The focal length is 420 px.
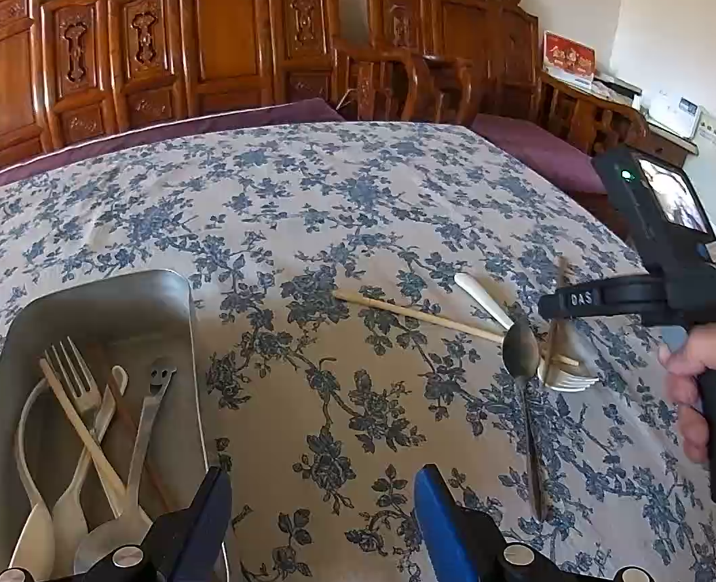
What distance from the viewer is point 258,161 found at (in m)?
0.524

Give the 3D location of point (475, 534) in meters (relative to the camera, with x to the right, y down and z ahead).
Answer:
(0.027, 0.052, 0.079)

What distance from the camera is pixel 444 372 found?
264 millimetres

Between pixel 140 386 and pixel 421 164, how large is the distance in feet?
1.517

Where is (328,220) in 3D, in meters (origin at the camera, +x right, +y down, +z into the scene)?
(-0.028, -0.069, 0.402)

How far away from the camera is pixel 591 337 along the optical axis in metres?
0.312

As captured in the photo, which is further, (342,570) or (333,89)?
(333,89)

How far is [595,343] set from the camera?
307 mm

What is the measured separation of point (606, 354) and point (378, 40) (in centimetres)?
128.2

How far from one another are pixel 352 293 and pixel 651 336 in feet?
0.939

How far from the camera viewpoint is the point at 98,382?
22.3 centimetres

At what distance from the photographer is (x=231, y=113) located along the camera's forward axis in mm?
1113

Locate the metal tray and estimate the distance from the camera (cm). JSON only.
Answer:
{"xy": [108, 316], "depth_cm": 23.8}

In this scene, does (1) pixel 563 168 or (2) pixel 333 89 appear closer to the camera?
(1) pixel 563 168

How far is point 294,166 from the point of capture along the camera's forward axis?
1.683 feet

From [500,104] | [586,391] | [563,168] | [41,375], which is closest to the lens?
[41,375]

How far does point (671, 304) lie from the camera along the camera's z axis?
0.170 m
